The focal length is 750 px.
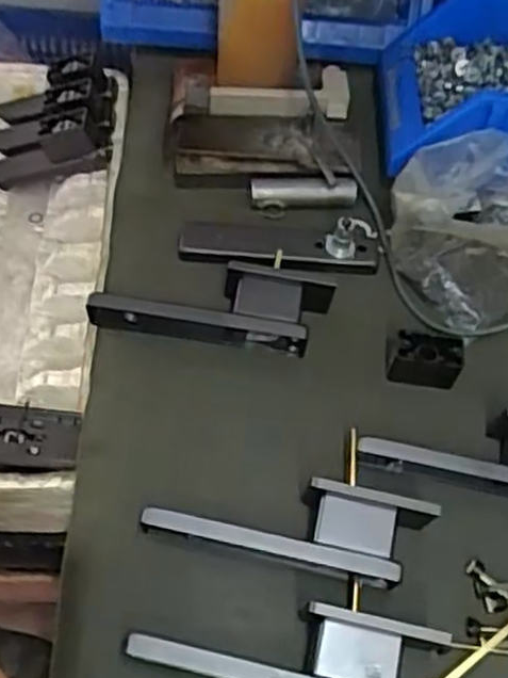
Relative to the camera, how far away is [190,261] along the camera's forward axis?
0.638 meters

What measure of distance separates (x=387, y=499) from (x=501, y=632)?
11.3 cm

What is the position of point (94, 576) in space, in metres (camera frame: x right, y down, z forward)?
(-0.106, 0.159, 0.488)

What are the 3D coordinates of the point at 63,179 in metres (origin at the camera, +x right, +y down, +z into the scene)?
(-0.196, -0.160, 0.779)

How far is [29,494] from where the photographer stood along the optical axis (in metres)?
0.553

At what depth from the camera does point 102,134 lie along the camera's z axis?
758 mm

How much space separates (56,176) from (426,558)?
0.523 m

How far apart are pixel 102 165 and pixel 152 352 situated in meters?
0.274

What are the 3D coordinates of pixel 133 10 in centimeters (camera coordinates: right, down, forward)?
(-11.8, -31.7, 75.2)

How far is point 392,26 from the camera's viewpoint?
0.754 meters

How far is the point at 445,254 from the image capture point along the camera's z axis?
63.4 cm

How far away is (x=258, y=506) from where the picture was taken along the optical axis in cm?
51.7

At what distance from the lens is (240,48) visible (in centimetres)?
68.7

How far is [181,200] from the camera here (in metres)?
0.671

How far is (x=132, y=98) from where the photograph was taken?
79.7 centimetres
